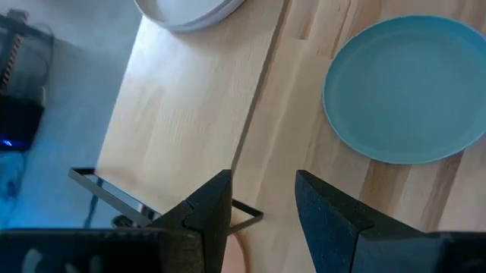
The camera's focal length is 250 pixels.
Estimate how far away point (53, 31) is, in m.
2.204
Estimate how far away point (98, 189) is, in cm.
28.0
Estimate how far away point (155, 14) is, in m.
0.284
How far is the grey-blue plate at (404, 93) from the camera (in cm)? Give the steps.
Physical size ≈ 18.6 cm
Opposite edges: (404, 17), (404, 163)
Apparent size = 163 - 17 = 146 px
Depth = focal length × physical size / apparent size = 250 × 18.6 / 146 = 31.8 cm
